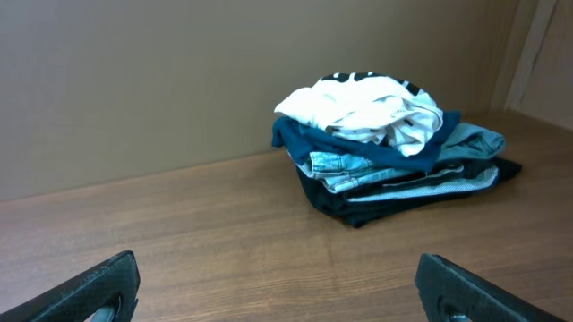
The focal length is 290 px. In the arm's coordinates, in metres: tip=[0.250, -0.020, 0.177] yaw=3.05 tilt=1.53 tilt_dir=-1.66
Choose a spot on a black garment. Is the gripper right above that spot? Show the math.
Black garment: at (354, 213)
Where the gripper would land: below the image
Error right in the image ~ 0.067 m
Error up in the image ~ 0.247 m
Image right, in the arm's axes = (cos(yaw), sin(yaw)) = (cos(3.05), sin(3.05)) = (-0.996, 0.091)
Image up, in the arm's axes = (-sin(yaw), cos(yaw)) = (-0.091, -0.996)
Move = error right * image right + error up * image up = 0.067 * (-0.996, 0.091) + 0.247 * (-0.091, -0.996) = (-0.089, -0.240) m
New position = tip + move = (0.250, -0.020) + (-0.089, -0.240) = (0.161, -0.260) m
Distance to move = sqrt((-0.089)**2 + (-0.240)**2) = 0.256 m
Lined up (within 0.02 m)? 0.256 >= 0.02, so no
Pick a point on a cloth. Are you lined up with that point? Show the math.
Cloth: at (359, 105)
Where the gripper would land: below the image
Error right in the image ~ 0.095 m
Error up in the image ~ 0.327 m
Image right, in the arm's axes = (cos(yaw), sin(yaw)) = (cos(3.05), sin(3.05)) = (-0.996, 0.091)
Image up, in the arm's axes = (-sin(yaw), cos(yaw)) = (-0.091, -0.996)
Move = error right * image right + error up * image up = 0.095 * (-0.996, 0.091) + 0.327 * (-0.091, -0.996) = (-0.124, -0.317) m
New position = tip + move = (0.250, -0.020) + (-0.124, -0.317) = (0.126, -0.337) m
Distance to move = sqrt((-0.124)**2 + (-0.317)**2) = 0.340 m
Lined up (within 0.02 m)? 0.340 >= 0.02, so no
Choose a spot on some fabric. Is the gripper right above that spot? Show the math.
Fabric: at (345, 171)
Where the gripper would land: below the image
Error right in the image ~ 0.063 m
Error up in the image ~ 0.289 m
Image right, in the arm's axes = (cos(yaw), sin(yaw)) = (cos(3.05), sin(3.05)) = (-0.996, 0.091)
Image up, in the arm's axes = (-sin(yaw), cos(yaw)) = (-0.091, -0.996)
Move = error right * image right + error up * image up = 0.063 * (-0.996, 0.091) + 0.289 * (-0.091, -0.996) = (-0.089, -0.282) m
New position = tip + move = (0.250, -0.020) + (-0.089, -0.282) = (0.161, -0.302) m
Distance to move = sqrt((-0.089)**2 + (-0.282)**2) = 0.296 m
Lined up (within 0.02 m)? 0.296 >= 0.02, so no
